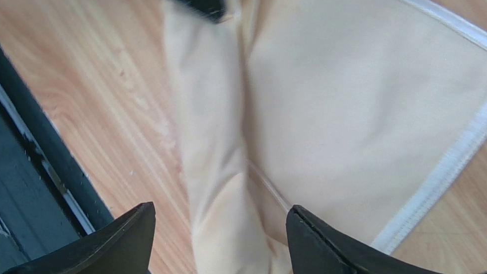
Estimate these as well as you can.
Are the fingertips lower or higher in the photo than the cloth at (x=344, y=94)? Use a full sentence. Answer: The fingertips are lower in the photo.
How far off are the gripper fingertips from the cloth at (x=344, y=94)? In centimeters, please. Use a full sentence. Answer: The cloth lies roughly 12.5 centimeters from the fingertips.
